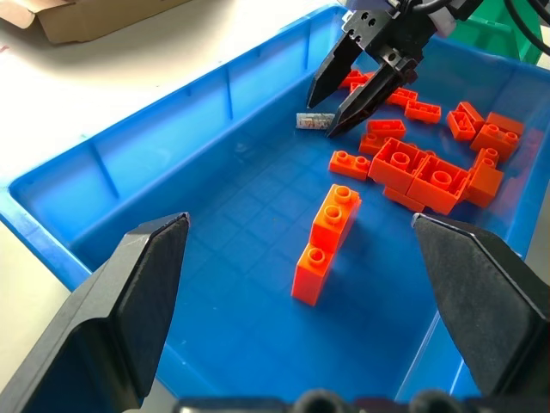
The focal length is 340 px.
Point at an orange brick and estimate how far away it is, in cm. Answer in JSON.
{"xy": [335, 218], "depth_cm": 16.0}
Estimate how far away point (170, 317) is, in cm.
8.5
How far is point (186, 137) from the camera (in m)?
0.232
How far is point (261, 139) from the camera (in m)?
0.265
